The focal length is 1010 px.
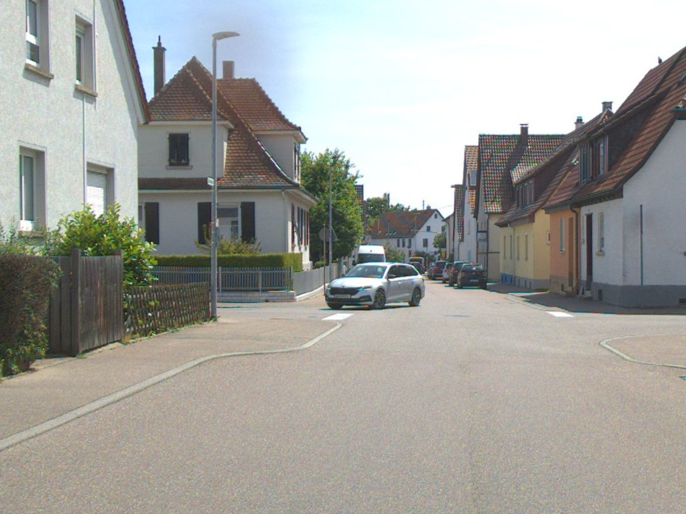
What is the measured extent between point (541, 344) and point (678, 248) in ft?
50.3

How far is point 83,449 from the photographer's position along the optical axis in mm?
8463

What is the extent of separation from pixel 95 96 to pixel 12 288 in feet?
30.3

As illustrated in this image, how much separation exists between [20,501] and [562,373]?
9120mm

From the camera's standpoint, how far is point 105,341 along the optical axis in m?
16.0

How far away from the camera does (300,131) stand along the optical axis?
46.4 m

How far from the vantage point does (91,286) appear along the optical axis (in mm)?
15358

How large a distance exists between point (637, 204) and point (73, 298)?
2276cm

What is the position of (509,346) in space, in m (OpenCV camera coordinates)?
(3.08, 1.58, 18.50)

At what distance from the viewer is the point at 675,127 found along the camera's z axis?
3293cm

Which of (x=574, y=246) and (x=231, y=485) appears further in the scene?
(x=574, y=246)

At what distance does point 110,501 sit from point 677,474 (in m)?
4.06

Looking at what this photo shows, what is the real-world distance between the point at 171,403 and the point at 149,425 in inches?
56.1

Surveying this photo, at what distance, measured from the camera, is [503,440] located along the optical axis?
8858 millimetres

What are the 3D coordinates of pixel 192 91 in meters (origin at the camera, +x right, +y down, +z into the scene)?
(-6.35, -6.73, 43.83)

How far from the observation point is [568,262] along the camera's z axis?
42.8 metres

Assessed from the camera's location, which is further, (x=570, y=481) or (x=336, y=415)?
(x=336, y=415)

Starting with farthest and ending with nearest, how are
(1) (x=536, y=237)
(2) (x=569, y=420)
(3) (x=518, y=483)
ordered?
1. (1) (x=536, y=237)
2. (2) (x=569, y=420)
3. (3) (x=518, y=483)

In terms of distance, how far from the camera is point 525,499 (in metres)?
6.62

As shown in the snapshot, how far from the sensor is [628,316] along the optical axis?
27.8 metres

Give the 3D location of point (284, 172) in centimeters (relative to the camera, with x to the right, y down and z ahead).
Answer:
(-263, -366, 4656)

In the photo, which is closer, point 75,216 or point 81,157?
point 75,216

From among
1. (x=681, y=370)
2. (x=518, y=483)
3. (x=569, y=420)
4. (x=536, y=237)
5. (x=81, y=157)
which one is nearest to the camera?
(x=518, y=483)
